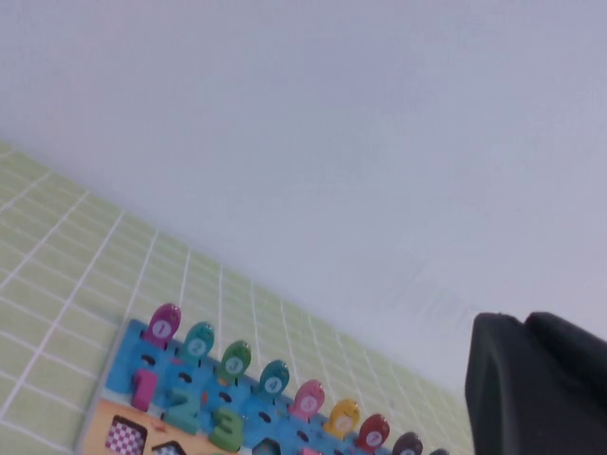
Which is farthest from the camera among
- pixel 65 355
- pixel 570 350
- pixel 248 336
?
pixel 248 336

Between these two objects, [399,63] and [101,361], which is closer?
[101,361]

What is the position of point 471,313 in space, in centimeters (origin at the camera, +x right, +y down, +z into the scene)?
(26.2, 12.6, 91.2)

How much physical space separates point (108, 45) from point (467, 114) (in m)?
0.486

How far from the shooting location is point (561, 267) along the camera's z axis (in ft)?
2.968

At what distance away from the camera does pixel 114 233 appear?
702mm

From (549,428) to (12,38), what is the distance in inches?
31.70

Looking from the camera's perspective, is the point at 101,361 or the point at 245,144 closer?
the point at 101,361

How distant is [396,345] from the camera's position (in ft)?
2.994

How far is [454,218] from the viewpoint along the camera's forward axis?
0.857 metres

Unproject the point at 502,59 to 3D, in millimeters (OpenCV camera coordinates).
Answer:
(269, -238, 794)

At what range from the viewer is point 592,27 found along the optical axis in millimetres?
798

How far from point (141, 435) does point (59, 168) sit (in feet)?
1.606

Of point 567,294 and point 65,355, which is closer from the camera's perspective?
point 65,355

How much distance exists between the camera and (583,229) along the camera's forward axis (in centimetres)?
88.8

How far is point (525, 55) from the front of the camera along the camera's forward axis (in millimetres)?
797

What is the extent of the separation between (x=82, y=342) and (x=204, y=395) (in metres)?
0.107

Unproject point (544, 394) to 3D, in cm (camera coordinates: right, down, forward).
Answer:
(3.3, 2.2, 8.0)

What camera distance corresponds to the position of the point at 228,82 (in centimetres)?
76.3

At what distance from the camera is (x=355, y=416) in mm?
553

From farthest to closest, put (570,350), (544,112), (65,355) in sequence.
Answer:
1. (544,112)
2. (65,355)
3. (570,350)

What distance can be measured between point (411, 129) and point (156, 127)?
1.140 feet

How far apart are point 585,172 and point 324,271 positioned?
0.411 m
